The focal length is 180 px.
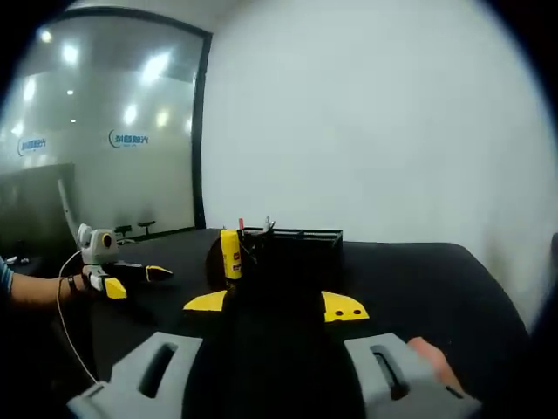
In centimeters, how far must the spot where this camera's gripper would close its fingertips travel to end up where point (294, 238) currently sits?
18.7

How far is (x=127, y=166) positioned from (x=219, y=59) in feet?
2.93

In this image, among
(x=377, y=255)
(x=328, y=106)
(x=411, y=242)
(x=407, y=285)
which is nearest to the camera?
(x=407, y=285)

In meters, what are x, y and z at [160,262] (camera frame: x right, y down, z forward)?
(-0.351, 0.160, 0.461)

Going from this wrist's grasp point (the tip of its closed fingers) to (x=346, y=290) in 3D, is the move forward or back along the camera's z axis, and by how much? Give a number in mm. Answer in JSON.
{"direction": "forward", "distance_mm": 159}

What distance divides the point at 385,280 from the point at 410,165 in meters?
0.37

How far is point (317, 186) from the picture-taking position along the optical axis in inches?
25.32

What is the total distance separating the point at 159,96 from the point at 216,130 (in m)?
0.46

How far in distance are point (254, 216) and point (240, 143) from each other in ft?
1.18

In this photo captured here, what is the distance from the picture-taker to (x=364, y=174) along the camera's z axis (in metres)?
0.54

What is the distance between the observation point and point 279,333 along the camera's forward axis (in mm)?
197

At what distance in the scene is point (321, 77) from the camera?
563mm

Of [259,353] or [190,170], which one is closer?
[259,353]

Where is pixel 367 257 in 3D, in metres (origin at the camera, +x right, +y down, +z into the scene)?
(0.231, 0.124, 0.420)

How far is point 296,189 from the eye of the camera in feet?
2.27

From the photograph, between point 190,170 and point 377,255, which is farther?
point 190,170

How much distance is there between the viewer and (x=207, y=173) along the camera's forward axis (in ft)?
3.35

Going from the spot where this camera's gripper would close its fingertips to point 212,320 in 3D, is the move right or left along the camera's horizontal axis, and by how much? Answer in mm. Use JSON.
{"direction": "left", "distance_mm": 42}

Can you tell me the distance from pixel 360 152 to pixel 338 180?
12.2 centimetres

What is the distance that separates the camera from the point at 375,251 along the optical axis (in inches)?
17.83

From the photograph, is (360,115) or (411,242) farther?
(360,115)

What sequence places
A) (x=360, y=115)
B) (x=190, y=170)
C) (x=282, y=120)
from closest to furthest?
(x=360, y=115)
(x=282, y=120)
(x=190, y=170)

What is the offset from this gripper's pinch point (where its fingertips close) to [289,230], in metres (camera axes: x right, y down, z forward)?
(0.013, -0.012, 0.245)

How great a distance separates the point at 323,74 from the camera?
0.56m

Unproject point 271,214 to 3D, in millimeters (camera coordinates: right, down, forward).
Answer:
(-23, 21, 778)

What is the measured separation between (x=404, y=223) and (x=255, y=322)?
0.52 meters

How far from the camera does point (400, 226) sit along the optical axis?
48.8cm
